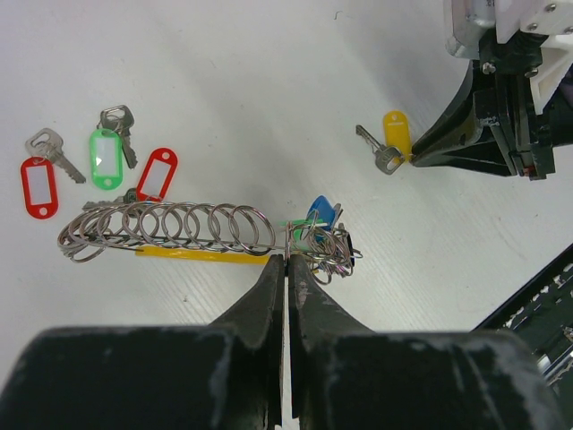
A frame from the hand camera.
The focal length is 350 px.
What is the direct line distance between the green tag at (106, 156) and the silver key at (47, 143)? 4.7 cm
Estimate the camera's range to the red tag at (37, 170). 27.3 cm
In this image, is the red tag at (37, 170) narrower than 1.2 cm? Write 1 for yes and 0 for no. 0
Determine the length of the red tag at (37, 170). 5.0 cm
